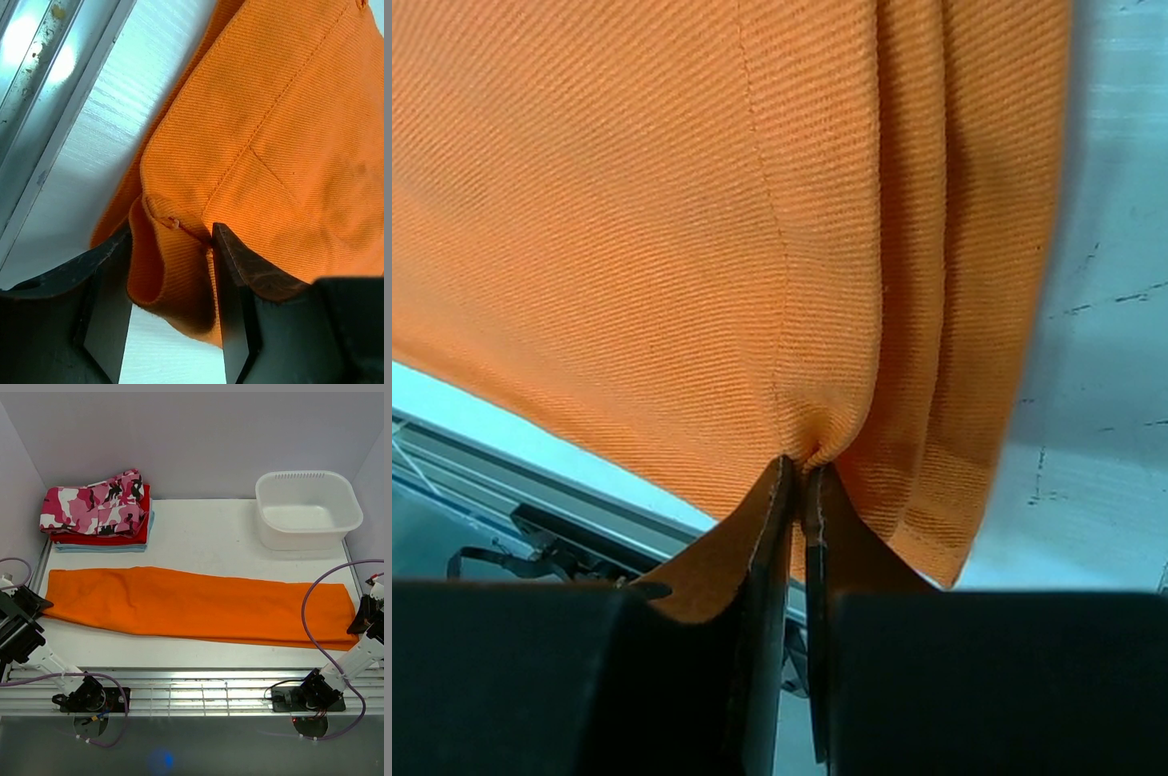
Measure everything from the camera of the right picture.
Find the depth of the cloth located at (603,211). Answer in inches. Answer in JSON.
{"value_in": 5.8}
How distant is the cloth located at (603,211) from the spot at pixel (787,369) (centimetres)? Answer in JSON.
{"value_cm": 5.7}
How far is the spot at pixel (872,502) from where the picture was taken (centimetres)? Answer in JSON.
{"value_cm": 14.5}
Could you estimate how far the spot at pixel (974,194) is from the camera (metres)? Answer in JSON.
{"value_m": 0.100}
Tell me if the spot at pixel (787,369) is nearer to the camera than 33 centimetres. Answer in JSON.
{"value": true}
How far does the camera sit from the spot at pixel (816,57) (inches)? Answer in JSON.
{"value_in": 3.6}
